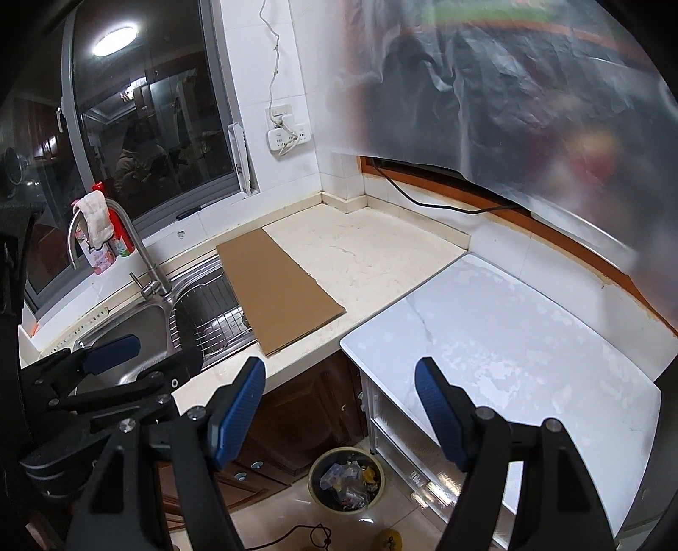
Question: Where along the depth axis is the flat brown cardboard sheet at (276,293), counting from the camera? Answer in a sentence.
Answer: The flat brown cardboard sheet at (276,293) lies at roughly 53.1 centimetres from the camera.

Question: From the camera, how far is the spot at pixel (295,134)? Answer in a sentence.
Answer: From where the picture was taken, the spot at pixel (295,134) is about 69.0 centimetres away.

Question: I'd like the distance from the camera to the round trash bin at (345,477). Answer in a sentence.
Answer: The picture puts the round trash bin at (345,477) at a depth of 72.3 centimetres.

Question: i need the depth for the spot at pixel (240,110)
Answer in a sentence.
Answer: The range from the camera to the spot at pixel (240,110) is 58.6 centimetres.

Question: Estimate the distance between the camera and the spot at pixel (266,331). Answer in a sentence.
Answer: The camera is separated from the spot at pixel (266,331) by 45.1 centimetres.

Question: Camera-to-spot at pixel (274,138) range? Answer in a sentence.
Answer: As far as I can tell, the spot at pixel (274,138) is 66.5 centimetres from the camera.

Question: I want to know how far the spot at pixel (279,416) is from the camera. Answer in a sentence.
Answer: As far as I can tell, the spot at pixel (279,416) is 49.8 centimetres from the camera.

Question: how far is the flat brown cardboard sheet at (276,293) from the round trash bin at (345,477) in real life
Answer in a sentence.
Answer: The real-world distance between the round trash bin at (345,477) and the flat brown cardboard sheet at (276,293) is approximately 68.1 centimetres.

